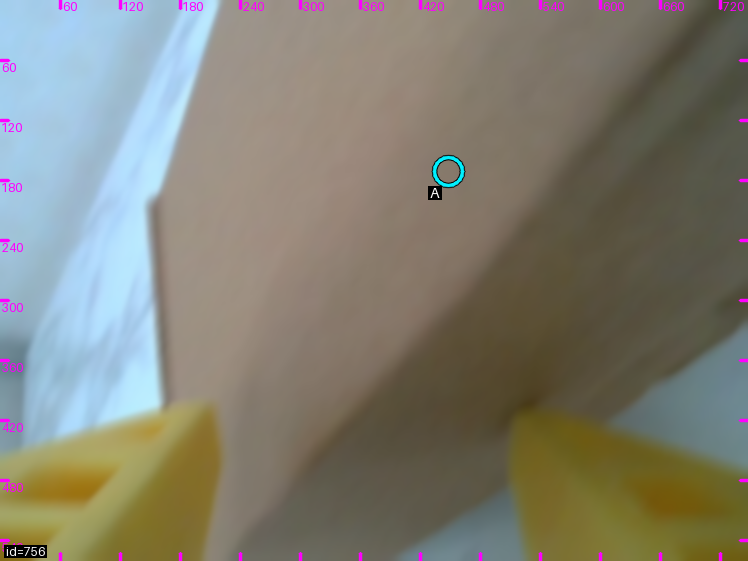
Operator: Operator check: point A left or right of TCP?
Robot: right
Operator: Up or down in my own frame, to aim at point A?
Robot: up
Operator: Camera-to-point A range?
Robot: 7.1 cm
